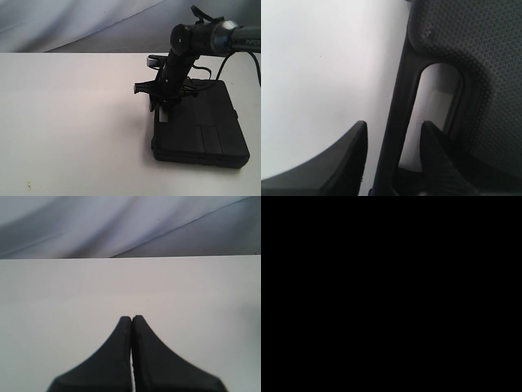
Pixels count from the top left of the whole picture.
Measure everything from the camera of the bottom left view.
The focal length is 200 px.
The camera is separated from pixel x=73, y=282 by 55.4 cm.
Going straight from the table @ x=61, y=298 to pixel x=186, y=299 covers 30.4 cm.
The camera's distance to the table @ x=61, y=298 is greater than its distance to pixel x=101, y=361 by 41.8 cm.
